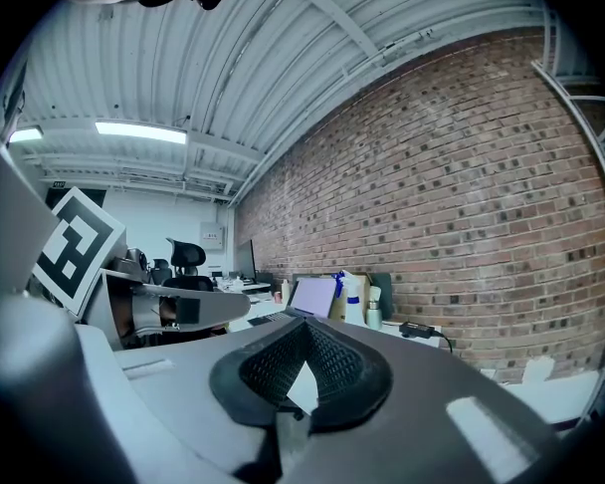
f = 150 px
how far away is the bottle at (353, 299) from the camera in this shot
14.2 inches
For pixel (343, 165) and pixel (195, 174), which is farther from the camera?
pixel (195, 174)
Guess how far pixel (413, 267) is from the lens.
26.2 inches
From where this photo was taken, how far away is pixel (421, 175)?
25.2 inches
